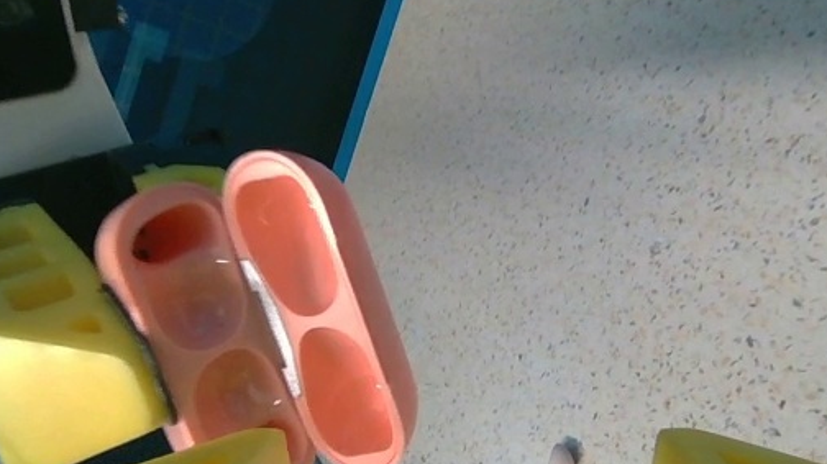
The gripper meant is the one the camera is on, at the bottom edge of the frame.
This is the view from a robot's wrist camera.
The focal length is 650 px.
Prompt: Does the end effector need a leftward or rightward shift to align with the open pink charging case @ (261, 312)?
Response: Left.

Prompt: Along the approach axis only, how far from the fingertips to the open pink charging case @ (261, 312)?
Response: 3 cm.

